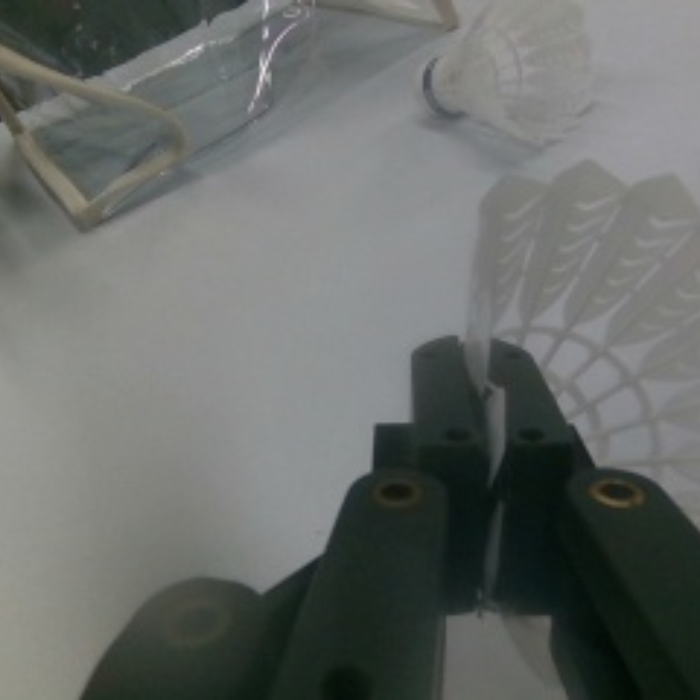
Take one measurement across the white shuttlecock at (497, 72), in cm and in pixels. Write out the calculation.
Actual span: about 7.2 cm
Opposite edges: (424, 72), (590, 72)
Span in the image = 590 - 424 = 166 px
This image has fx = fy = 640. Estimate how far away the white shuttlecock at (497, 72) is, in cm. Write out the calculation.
Depth = focal length * actual span / span in the image = 640 * 7.2 / 166 = 27.8 cm
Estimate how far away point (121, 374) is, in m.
0.228
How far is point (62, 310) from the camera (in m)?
0.272
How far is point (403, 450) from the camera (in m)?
0.086
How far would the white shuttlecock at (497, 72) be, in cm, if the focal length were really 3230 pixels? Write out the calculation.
Depth = focal length * actual span / span in the image = 3230 * 7.2 / 166 = 140.1 cm
